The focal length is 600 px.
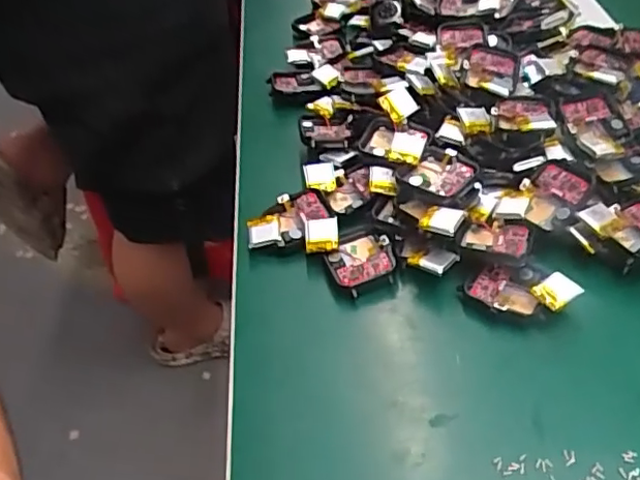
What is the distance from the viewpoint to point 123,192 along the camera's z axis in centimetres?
73.9

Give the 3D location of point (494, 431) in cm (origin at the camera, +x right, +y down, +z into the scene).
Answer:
(8.0, 8.8, 26.5)

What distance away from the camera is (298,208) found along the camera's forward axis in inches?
14.50

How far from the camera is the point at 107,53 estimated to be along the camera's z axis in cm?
64.6

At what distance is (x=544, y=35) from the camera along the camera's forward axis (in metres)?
0.41

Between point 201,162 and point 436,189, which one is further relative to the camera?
point 201,162

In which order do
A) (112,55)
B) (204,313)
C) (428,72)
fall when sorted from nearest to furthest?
(428,72)
(112,55)
(204,313)

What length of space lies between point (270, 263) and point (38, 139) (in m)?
0.62

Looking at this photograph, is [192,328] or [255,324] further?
[192,328]

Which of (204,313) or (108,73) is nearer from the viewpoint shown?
(108,73)

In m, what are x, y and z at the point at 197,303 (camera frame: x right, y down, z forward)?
(-0.211, 0.112, 1.078)

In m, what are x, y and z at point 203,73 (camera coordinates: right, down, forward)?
(-0.116, -0.167, 0.624)

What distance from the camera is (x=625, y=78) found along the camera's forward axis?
0.37 meters

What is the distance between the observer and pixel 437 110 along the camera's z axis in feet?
1.26

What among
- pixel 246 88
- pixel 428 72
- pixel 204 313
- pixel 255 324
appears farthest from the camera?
pixel 204 313

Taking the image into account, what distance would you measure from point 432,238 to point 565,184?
0.272 feet

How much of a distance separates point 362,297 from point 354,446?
0.279 ft

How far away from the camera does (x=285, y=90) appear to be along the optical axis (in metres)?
0.46

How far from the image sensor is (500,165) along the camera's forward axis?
34.4cm

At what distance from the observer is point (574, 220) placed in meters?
0.32

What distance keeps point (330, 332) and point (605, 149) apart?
0.19 m

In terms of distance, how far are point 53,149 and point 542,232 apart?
72.2cm

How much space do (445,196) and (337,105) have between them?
0.409 feet
